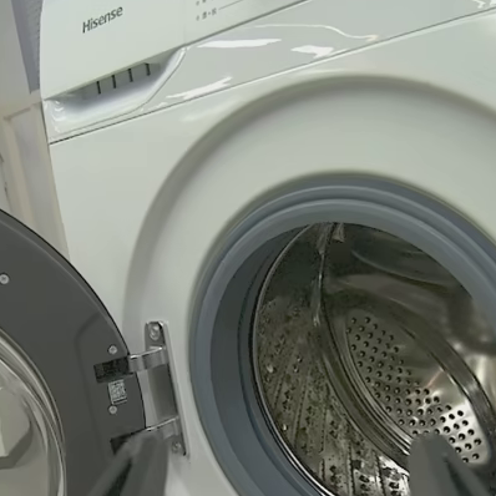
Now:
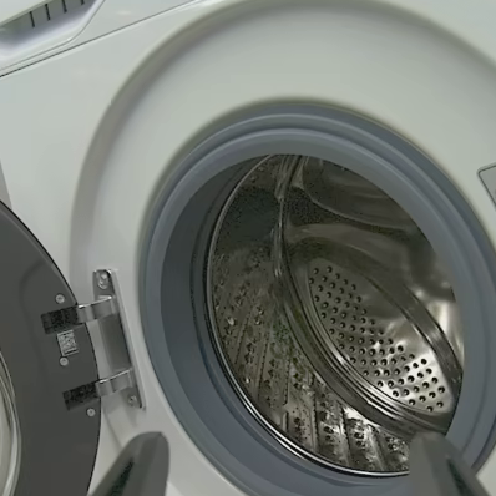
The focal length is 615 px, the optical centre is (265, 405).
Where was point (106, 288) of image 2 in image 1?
[157, 339]
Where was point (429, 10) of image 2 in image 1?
[489, 98]
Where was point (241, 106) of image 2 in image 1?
[299, 177]
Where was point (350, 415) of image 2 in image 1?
[385, 464]
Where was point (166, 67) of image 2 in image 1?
[227, 137]
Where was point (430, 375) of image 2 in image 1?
[466, 427]
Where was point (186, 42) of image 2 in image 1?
[248, 116]
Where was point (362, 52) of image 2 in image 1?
[420, 132]
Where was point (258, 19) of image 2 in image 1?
[320, 97]
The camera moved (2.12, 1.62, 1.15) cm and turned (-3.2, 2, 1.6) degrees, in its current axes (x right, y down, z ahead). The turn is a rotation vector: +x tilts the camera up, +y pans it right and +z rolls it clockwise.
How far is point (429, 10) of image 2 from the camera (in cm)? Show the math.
In image 1: (489, 98)
Lens distortion: too large to triangulate
Depth by eye ≈ 32.0 cm
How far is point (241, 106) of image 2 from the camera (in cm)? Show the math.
In image 1: (299, 177)
Lens distortion: small
Without the rotation = (299, 177) rotated by (3.2, -2, -1.6) degrees = (271, 137)
Disparity in y = 137 - 106 = 31 px
Pixels from centre = 137 - 405 = -268 px
Depth = (focal length · move down - pixels from centre · move ahead) / disparity = (615 · 1.62 - (-268) · 1.15) / 31 = (996.3 - (-308.2)) / 31 = 1304.5 / 31 = 42.1 cm
